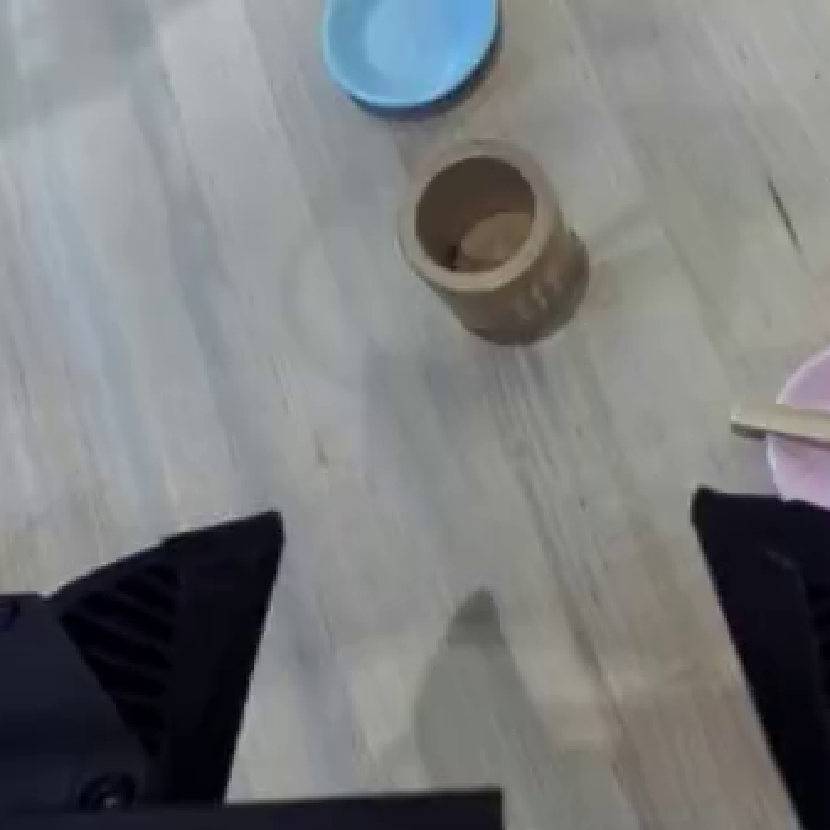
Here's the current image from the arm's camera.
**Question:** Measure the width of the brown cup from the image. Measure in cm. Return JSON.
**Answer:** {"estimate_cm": 5.2}

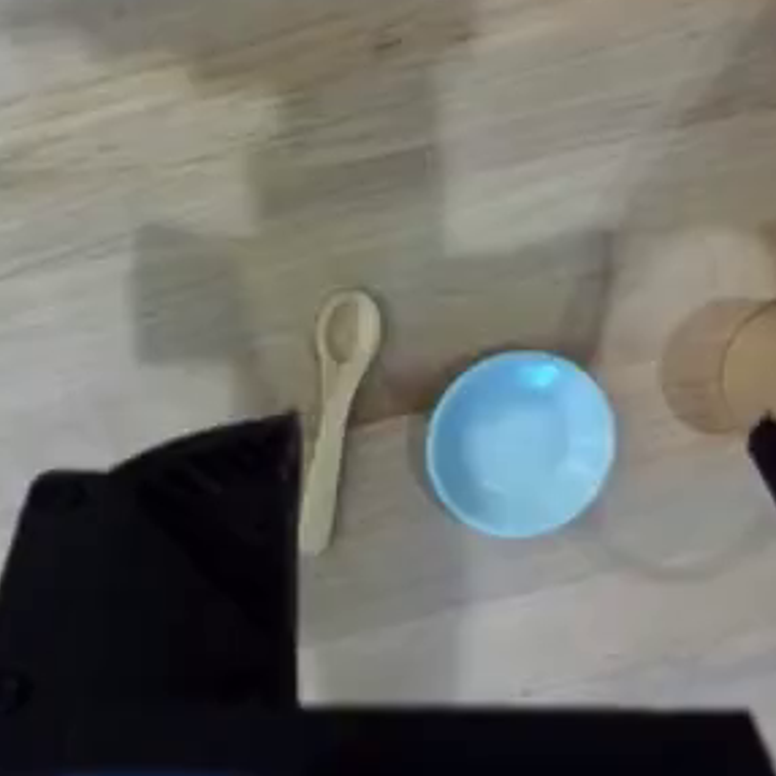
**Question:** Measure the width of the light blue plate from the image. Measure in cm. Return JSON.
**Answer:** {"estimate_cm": 7.8}

